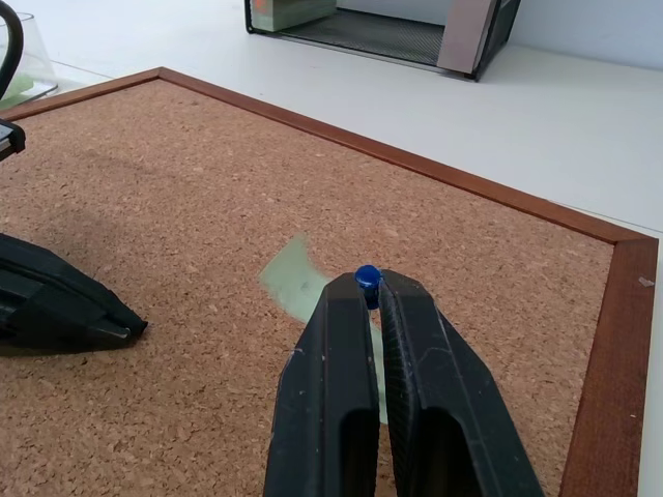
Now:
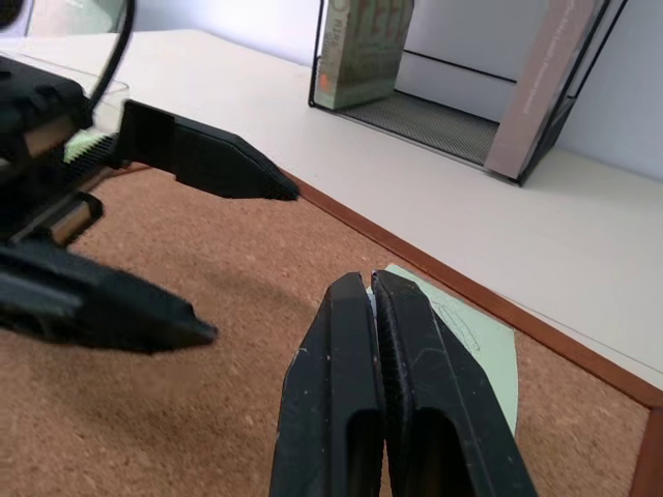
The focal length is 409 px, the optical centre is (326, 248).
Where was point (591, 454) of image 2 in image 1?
[562, 288]
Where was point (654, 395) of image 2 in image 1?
[617, 232]
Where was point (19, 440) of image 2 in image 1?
out of view
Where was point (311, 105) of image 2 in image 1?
[250, 31]
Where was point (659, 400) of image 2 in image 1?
[622, 235]
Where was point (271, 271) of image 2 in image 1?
[221, 178]
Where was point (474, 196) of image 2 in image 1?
[428, 93]
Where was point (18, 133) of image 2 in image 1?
moved
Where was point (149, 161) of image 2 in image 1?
moved
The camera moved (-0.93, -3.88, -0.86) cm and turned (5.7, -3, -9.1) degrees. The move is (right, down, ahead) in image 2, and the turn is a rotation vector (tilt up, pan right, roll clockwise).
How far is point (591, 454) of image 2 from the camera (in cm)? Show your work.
In image 1: (562, 288)
Lens distortion: small
With the camera's turn undone = (562, 288) rotated by (-5.7, 3, 9.1) degrees = (583, 372)
Parallax in y = 372 - 454 = -82 px
Pixels from centre = 372 - 248 = 124 px
Depth = (focal length × move down - pixels from centre × move ahead) / parallax = (409 × (-3.88) - 124 × (-0.86)) / (-82) = (-1586.92 - (-106.64)) / (-82) = -1480.28 / (-82) = 18.1 cm
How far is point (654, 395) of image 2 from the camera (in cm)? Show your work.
In image 1: (617, 232)
Lens distortion: small
With the camera's turn undone = (617, 232) rotated by (-5.7, 3, 9.1) degrees = (648, 323)
Parallax in y = 323 - 395 = -72 px
Pixels from centre = 323 - 248 = 75 px
Depth = (focal length × move down - pixels from centre × move ahead) / parallax = (409 × (-3.88) - 75 × (-0.86)) / (-72) = (-1586.92 - (-64.5)) / (-72) = -1522.42 / (-72) = 21.1 cm
